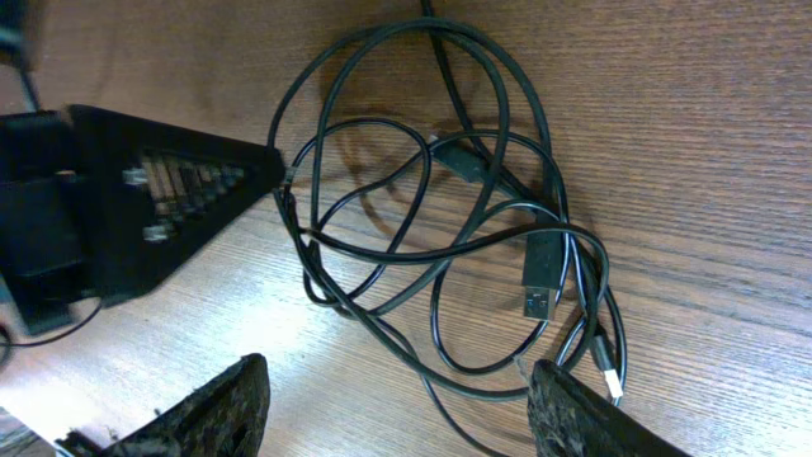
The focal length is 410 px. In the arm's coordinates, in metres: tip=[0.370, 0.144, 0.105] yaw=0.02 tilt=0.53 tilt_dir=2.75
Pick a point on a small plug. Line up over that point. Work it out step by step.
Small plug: pixel (602, 347)
Spot straight below the gripper: (519, 254)
Offset right in the picture ≈ 0.039 m
Offset up in the picture ≈ -0.034 m
Picture right, in the arm's axes = (cos(yaw), sin(yaw)) = (cos(0.02), sin(0.02)) = (1.000, 0.020)
Picture up, in the arm's axes = (-sin(yaw), cos(yaw)) = (-0.020, 1.000)
Move = offset right × picture right + offset up × picture up = 0.039 × (1.000, 0.020) + (-0.034) × (-0.020, 1.000) = (0.040, -0.033) m
Target = tip + move = (0.370, 0.144) + (0.040, -0.033) = (0.410, 0.111) m
Length of the move = √(0.040² + (-0.033)²) = 0.052 m
Lined up to begin with (within 0.02 m)? 0.052 ≥ 0.02, so no
